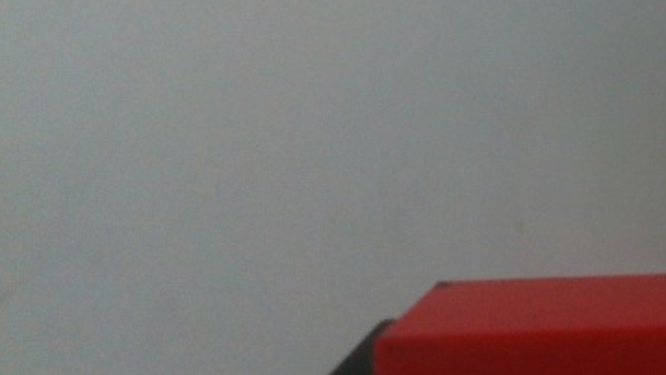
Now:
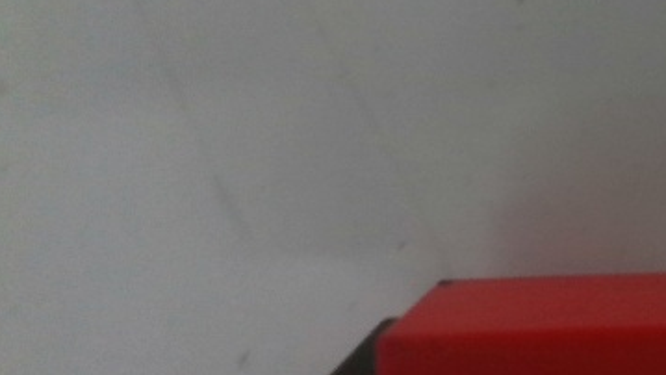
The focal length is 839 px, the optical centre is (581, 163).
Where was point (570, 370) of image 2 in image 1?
moved
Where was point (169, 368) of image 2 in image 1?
out of view
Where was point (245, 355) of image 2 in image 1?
out of view
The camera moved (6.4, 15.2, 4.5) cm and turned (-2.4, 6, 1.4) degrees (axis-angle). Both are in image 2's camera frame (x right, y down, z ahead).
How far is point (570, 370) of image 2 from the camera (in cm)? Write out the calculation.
Same point in image 1: it moved, so can't triangulate
Estimated depth ≈ 9.7 cm
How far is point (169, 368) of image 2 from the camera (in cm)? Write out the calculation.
Same point in image 1: out of view, so can't triangulate
Estimated depth ≈ 13.9 cm
